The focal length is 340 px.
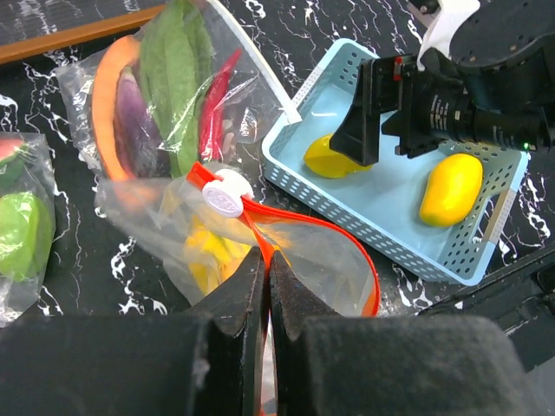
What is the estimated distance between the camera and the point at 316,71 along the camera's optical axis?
0.42 metres

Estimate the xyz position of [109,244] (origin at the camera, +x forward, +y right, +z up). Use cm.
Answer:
(41.8, -19.9, -4.3)

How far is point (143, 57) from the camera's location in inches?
17.29

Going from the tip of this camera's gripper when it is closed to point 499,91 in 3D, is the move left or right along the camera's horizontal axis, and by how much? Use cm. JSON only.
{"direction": "right", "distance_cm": 15.3}

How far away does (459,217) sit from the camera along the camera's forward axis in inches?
17.61

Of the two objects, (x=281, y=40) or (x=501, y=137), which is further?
(x=281, y=40)

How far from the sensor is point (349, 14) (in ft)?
1.85

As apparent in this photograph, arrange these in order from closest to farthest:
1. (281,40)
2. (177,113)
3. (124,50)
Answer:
(177,113)
(124,50)
(281,40)

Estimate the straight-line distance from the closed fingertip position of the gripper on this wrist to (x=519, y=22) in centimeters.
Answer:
20.7

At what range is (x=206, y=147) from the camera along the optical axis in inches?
16.50

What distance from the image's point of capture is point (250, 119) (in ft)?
1.35

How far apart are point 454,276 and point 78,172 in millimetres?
474

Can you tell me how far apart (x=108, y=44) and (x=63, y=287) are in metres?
0.34

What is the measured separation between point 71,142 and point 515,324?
2.131 feet

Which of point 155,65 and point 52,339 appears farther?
point 155,65

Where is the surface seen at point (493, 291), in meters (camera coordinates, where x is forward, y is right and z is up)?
(0.472, 0.313, -0.114)

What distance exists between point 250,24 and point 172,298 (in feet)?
1.40

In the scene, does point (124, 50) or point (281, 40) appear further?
point (281, 40)

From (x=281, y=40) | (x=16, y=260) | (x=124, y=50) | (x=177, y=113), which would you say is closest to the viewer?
(x=16, y=260)

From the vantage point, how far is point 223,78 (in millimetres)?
441

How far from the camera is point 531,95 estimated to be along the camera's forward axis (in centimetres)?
22.2

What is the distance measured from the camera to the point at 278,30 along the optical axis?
0.54m

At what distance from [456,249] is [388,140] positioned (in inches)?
7.10

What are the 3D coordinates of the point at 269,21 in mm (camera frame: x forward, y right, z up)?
(537, -3, 301)

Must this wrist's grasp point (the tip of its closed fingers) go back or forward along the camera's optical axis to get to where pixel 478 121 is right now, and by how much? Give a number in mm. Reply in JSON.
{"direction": "forward", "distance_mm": 128}

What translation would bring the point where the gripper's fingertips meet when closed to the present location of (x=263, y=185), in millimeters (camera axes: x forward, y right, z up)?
(316, -9, 53)

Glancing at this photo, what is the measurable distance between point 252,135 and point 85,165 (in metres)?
0.23
